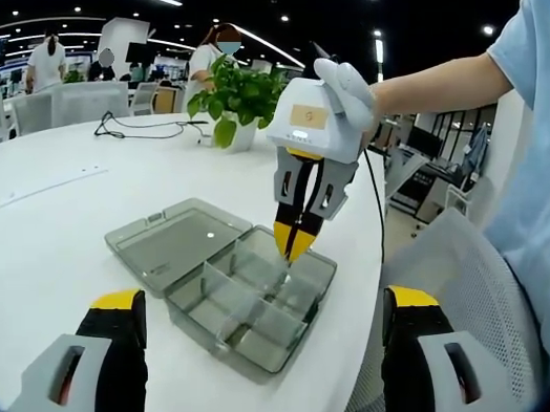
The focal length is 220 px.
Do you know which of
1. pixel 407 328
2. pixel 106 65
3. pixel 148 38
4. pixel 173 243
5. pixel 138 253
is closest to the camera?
pixel 407 328

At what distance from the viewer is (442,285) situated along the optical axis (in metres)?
0.211

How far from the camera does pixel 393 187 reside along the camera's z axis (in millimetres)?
1299

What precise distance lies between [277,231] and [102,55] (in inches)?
165.46

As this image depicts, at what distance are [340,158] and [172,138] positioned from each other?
27.29 inches

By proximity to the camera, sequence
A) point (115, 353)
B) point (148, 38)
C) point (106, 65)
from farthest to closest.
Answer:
1. point (148, 38)
2. point (106, 65)
3. point (115, 353)

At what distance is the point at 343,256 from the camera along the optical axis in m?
0.350

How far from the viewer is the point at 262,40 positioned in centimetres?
423.1

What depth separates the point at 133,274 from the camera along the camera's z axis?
180 millimetres

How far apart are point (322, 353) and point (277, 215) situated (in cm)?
15.9

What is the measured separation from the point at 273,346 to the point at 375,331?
15.5 centimetres

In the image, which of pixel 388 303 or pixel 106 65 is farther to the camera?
pixel 106 65

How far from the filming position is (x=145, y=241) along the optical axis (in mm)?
229

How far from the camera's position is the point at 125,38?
3098mm

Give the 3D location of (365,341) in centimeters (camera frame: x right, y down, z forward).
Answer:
(10.8, 15.9, 20.8)

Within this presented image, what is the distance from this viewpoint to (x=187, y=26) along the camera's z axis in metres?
3.701

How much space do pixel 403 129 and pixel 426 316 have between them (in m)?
5.245

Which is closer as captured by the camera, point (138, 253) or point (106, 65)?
point (138, 253)

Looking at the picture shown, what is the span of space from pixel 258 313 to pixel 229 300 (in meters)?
0.035

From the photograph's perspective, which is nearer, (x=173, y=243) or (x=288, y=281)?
(x=173, y=243)

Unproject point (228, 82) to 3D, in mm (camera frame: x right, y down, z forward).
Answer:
(-140, -380, 593)

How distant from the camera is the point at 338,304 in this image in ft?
0.837

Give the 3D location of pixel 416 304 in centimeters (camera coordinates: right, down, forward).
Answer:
(6.7, 4.8, 8.2)
